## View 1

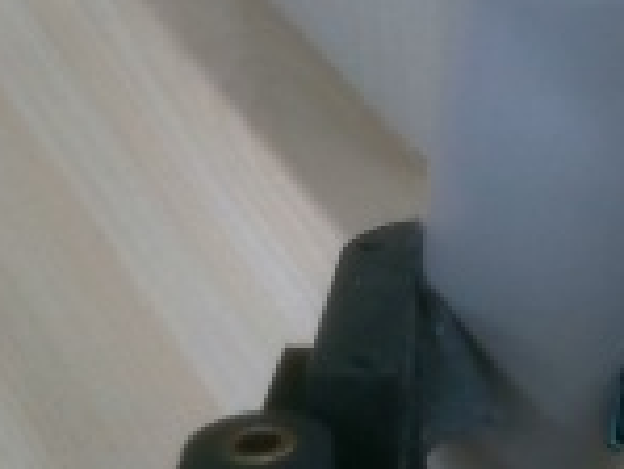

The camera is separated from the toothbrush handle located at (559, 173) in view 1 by 3.0 inches.
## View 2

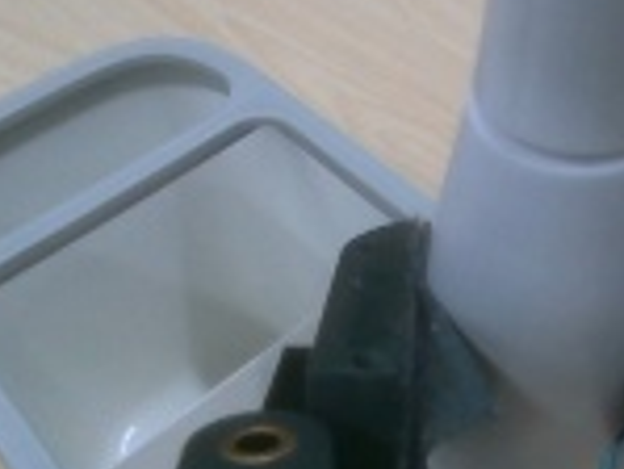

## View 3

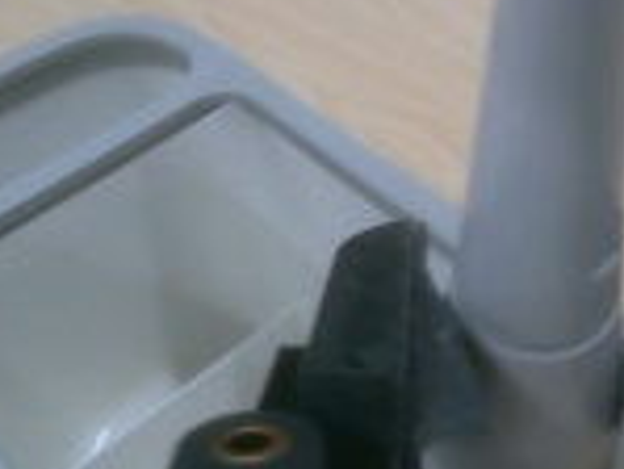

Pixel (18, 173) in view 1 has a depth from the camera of 11.3 inches.
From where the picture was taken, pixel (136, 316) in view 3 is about 8.6 inches away.
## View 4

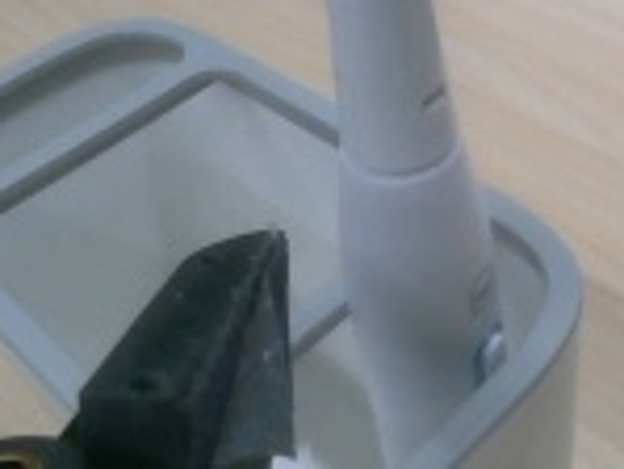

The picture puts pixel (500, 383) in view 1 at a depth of 3.5 inches.
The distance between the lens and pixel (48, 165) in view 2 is 7.7 inches.
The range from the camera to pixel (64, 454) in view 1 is 9.4 inches.
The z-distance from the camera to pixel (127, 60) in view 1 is 12.1 inches.
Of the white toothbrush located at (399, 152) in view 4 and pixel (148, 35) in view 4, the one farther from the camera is pixel (148, 35) in view 4.
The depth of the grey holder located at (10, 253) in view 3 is 6.6 inches.
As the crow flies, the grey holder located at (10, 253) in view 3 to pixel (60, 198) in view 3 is 0.5 inches.
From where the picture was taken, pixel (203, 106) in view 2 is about 7.7 inches away.
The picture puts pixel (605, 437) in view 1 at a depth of 3.6 inches.
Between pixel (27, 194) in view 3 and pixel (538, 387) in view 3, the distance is 4.2 inches.
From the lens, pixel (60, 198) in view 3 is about 6.7 inches away.
